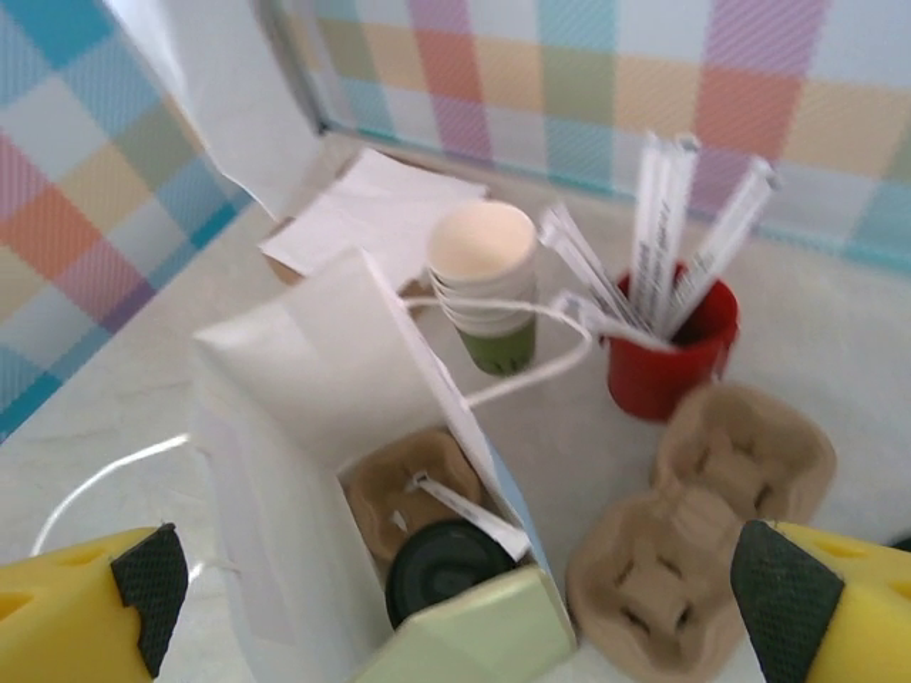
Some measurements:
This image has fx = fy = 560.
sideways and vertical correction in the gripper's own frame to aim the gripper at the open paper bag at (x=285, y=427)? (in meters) To line the gripper up with the open paper bag at (x=285, y=427) in its own frame, it should move 0.123 meters to the left and 0.164 meters down.
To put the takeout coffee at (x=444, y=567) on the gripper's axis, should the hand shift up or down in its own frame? To aim directly at the takeout coffee at (x=444, y=567), the end effector must shift, in its own frame, down.
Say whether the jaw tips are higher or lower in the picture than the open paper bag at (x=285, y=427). The jaw tips are lower in the picture.
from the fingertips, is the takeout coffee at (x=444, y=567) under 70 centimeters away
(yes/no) Yes.
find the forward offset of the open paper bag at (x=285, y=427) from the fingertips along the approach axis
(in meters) Approx. 0.272 meters.
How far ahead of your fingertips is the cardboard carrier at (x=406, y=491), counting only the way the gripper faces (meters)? Roughly 0.334 meters.
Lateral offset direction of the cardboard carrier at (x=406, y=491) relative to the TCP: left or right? I'm going with left.
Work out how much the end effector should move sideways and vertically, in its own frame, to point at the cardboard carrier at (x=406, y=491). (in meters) Shift 0.042 meters to the left and 0.278 meters down.
